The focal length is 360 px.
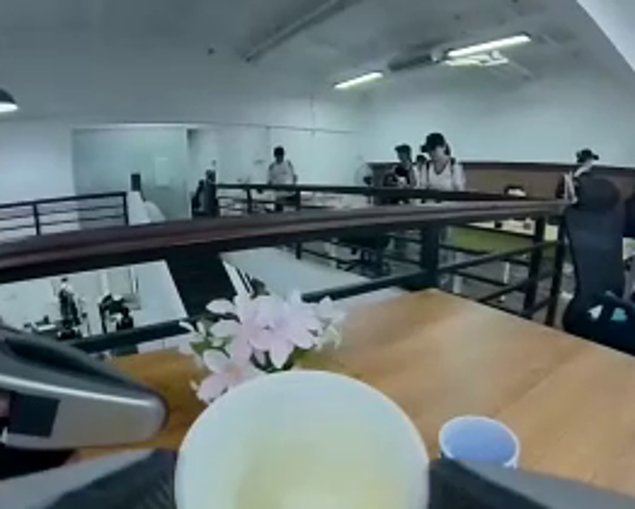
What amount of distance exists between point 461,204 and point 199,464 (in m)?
1.386

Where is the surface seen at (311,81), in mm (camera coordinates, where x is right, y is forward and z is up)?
(-88, 6308, 3130)

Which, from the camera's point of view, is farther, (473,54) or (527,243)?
(473,54)

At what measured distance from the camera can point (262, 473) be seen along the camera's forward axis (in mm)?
92

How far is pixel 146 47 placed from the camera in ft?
15.897

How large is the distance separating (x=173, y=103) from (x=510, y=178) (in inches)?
211.54

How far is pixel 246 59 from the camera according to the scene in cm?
574.4

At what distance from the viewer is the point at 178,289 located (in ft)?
13.034

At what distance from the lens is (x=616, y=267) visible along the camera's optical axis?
5.532 feet

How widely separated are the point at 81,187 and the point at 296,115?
374.9 cm

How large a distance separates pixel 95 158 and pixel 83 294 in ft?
7.003

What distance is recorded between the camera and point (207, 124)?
5.648m

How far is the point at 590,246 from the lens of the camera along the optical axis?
64.05 inches

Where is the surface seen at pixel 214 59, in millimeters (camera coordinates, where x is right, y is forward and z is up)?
(-1646, 5494, 3208)

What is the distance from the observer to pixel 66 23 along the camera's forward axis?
12.608ft

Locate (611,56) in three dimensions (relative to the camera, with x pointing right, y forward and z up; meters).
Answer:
(2.341, 2.306, 1.584)

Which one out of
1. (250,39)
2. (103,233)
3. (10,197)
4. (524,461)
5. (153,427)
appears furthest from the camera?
(250,39)

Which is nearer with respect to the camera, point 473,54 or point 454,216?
point 454,216

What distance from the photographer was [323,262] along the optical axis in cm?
421.5

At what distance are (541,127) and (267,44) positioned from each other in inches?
169.64

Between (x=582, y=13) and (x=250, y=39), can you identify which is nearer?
(x=582, y=13)

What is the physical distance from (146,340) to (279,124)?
5.969 metres

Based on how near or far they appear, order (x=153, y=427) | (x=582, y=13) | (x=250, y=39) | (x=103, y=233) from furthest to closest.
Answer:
(x=250, y=39) → (x=582, y=13) → (x=103, y=233) → (x=153, y=427)
